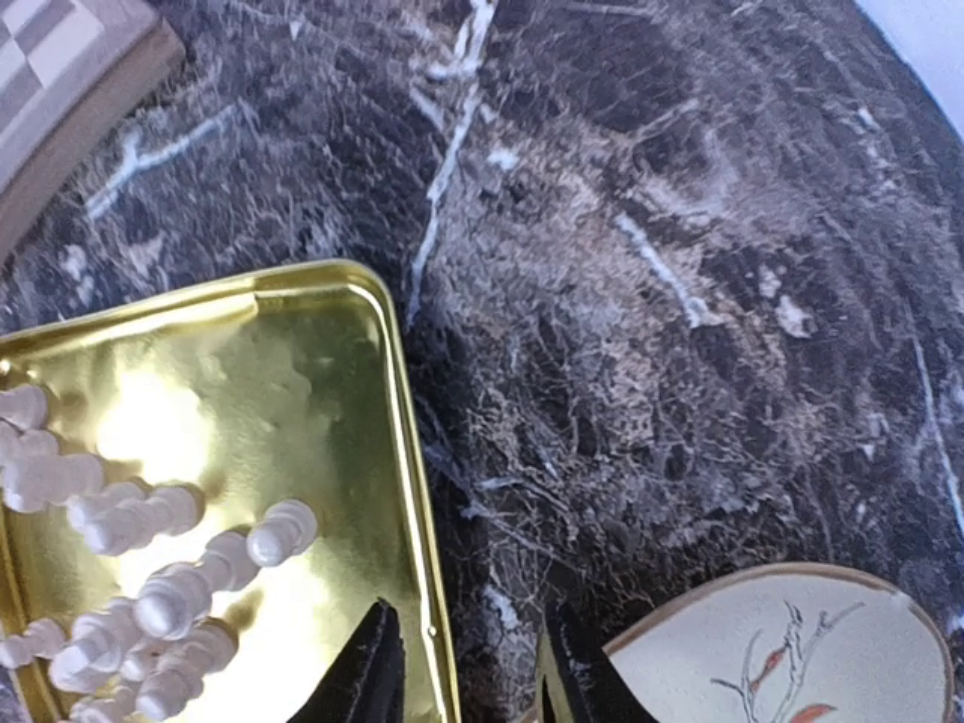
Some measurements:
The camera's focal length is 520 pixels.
<question>How far in front of the tool tip does the gold tray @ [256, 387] sit along the gripper's pointing direction, ignoring sideways offset (cm)? Round it. Answer in JSON.</question>
<answer>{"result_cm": 7}</answer>
<question>what's the side-to-side gap from the fingers to the gold tray
(in cm) Round it. Answer in JSON. Use signs: + is right.</question>
<answer>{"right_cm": -6}</answer>
<question>Vertical misalignment, gripper frame, to the gold tray: how much and which way (cm)? Round it. Answer in JSON. Count down as positive.</question>
<answer>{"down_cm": -2}</answer>
